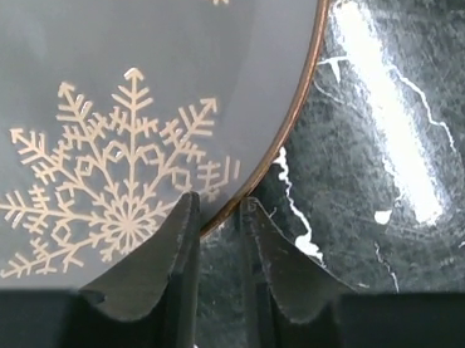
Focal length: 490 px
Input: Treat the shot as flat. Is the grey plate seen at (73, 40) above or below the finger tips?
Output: In the shot, the grey plate seen at (73, 40) is above the finger tips.
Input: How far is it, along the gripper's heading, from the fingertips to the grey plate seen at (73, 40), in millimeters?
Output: 44 millimeters or so.
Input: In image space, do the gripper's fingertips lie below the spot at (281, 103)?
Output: Yes.
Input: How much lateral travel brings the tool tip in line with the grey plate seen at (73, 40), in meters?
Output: Roughly 0.048 meters left.
